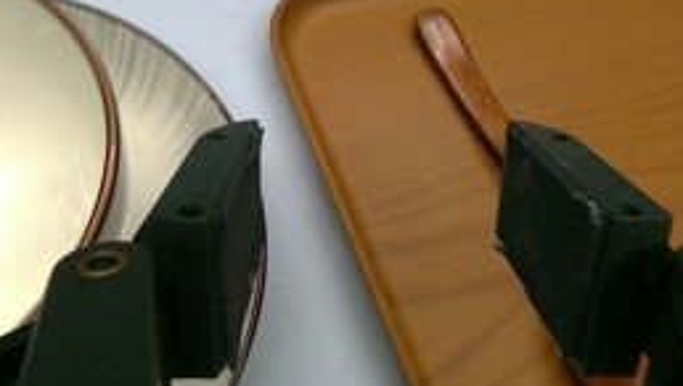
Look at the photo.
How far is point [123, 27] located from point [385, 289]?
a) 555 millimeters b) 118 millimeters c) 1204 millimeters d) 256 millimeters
b)
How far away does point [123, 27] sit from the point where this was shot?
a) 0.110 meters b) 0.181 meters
b)
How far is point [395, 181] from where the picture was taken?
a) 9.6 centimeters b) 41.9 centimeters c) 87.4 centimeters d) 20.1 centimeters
d)
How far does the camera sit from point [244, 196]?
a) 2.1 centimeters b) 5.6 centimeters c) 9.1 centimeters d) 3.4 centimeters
c)
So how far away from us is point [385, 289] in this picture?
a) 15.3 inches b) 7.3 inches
b)
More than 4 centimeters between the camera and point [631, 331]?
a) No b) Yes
b)
